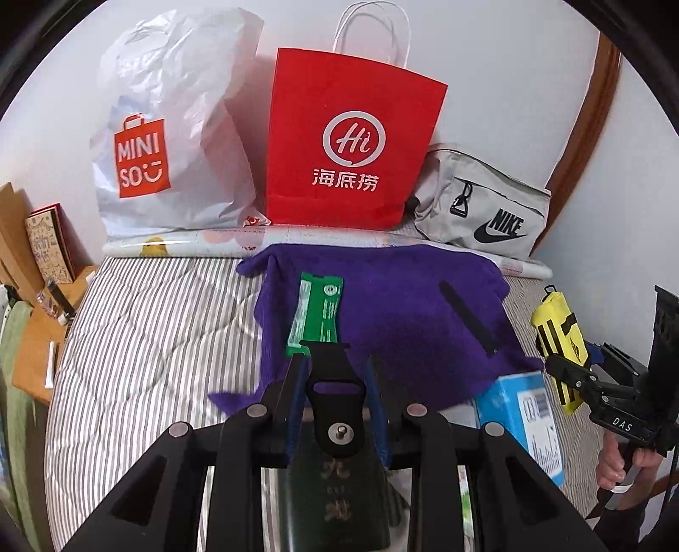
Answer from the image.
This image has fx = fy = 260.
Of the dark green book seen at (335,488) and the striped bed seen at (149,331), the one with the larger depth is the striped bed.
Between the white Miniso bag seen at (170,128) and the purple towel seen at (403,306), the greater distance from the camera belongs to the purple towel.
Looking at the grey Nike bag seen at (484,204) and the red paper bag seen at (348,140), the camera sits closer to the red paper bag.
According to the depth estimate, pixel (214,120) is 22.2 cm from the camera.
